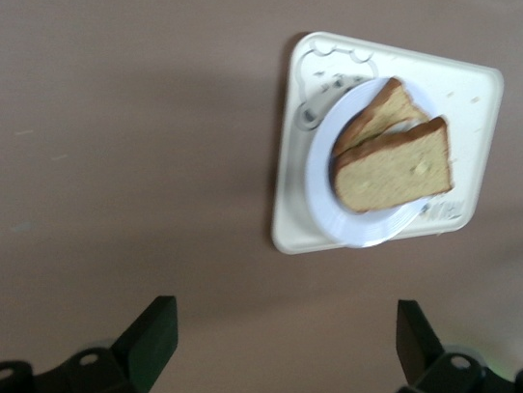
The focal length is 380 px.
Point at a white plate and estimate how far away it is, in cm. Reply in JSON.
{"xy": [350, 229], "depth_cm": 49.9}
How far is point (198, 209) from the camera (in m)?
0.410
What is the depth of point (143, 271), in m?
0.397
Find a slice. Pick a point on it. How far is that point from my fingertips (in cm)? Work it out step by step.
Where the fingertips would meet: pixel (288, 319), depth ≈ 16.4 cm
Slice: pixel (396, 169), depth ≈ 44.7 cm
Forward = object depth − fingertip depth = 44.7 − 16.4 = 28.3 cm
Right of the fingertips ≈ 11.1 cm
Down from the fingertips ≈ -7.2 cm
Total distance = √(forward² + right² + down²) = √(28.3² + 11.1² + (-7.2)²) = 31.2 cm
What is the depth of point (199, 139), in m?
0.391
